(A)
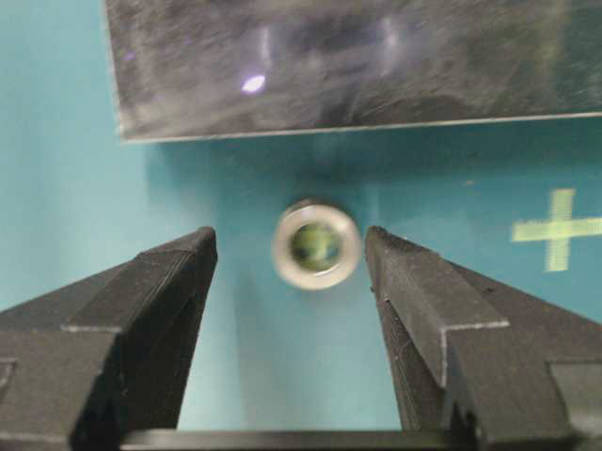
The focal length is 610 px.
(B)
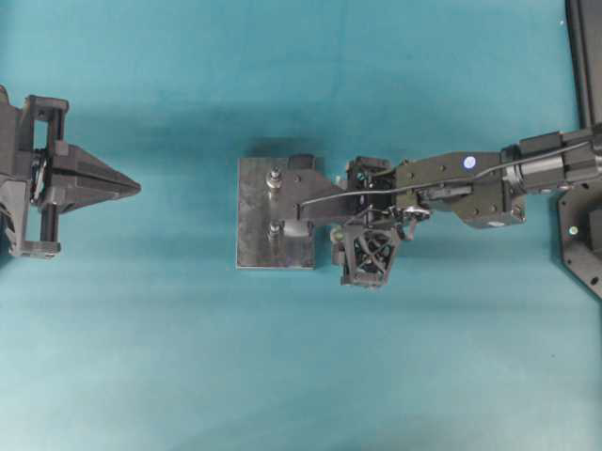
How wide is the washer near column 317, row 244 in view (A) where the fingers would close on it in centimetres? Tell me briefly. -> I'd put it at 2.5 centimeters.
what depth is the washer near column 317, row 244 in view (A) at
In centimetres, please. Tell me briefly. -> It's roughly 18.0 centimeters from the lens.
